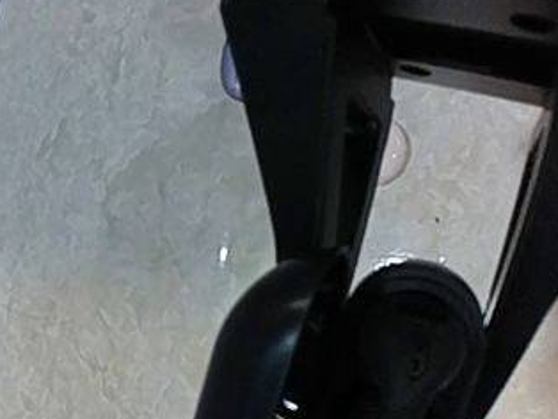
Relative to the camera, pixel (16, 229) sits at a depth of 55 centimeters.
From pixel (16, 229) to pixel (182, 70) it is 23 centimeters.
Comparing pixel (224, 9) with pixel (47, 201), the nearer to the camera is pixel (224, 9).
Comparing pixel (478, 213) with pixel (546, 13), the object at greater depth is pixel (478, 213).
